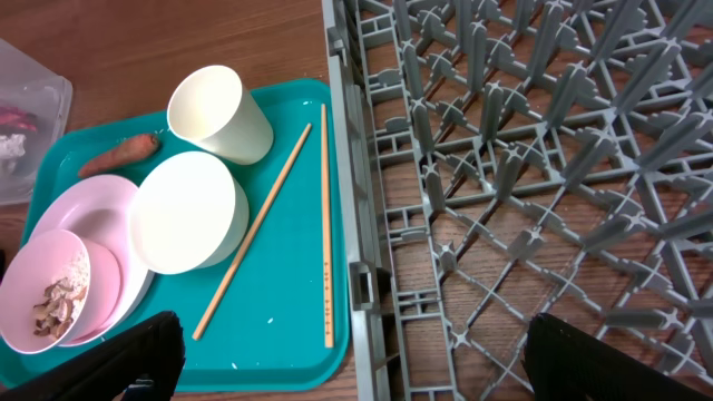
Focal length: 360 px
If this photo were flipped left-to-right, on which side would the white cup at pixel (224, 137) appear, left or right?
Right
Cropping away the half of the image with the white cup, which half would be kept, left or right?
Right
